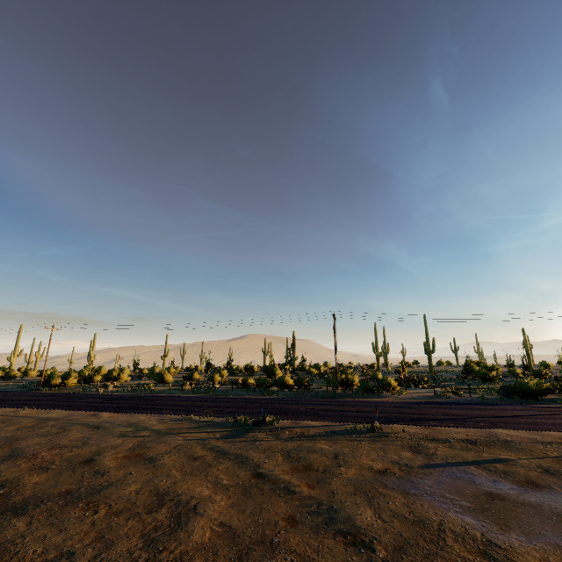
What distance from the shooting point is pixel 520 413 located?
59.4 ft

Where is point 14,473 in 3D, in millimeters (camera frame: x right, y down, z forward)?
(-9714, 7026, 10242)

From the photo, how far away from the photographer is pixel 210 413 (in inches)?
757

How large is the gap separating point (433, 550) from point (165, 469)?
28.9 feet

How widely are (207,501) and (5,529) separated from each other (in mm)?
4833

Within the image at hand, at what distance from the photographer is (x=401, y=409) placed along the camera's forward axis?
19.7m

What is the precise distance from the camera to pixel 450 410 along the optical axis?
1920 centimetres

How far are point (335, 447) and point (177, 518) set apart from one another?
723cm

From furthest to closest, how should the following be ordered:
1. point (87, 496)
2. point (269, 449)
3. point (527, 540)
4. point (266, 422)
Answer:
point (266, 422) > point (269, 449) > point (87, 496) > point (527, 540)

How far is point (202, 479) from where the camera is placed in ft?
31.1

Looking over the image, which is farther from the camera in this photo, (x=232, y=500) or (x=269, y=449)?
(x=269, y=449)

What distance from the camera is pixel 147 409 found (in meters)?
20.8

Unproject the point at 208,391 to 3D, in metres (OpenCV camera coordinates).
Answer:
(-7.66, 11.65, 29.70)

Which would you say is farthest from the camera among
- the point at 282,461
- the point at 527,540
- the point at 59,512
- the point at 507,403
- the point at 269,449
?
the point at 507,403

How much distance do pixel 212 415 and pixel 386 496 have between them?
12943 millimetres

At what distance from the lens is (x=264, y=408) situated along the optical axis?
2061 cm

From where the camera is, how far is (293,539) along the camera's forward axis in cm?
636

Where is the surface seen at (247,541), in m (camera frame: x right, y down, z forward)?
(-0.77, 5.90, 6.37)

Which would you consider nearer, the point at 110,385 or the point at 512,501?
the point at 512,501

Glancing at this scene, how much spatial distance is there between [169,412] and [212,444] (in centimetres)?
836

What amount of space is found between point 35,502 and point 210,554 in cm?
610

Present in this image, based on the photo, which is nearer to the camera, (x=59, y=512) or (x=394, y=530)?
(x=394, y=530)

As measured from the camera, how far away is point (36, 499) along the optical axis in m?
8.39
